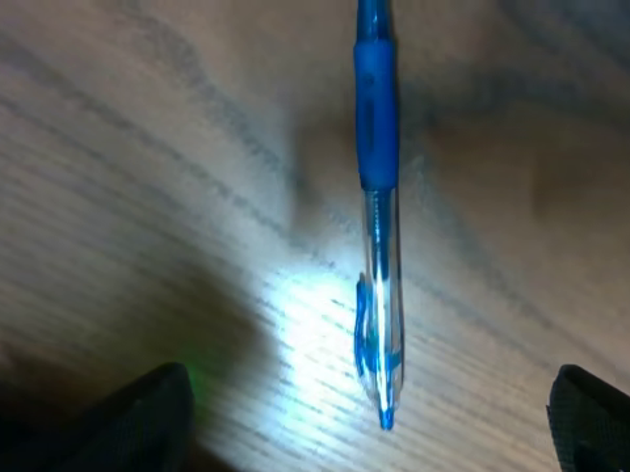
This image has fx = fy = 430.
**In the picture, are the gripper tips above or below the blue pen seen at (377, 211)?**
below

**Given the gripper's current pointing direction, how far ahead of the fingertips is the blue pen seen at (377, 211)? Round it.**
around 5 cm

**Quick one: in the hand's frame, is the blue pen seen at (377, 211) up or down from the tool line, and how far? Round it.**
up by 2 cm

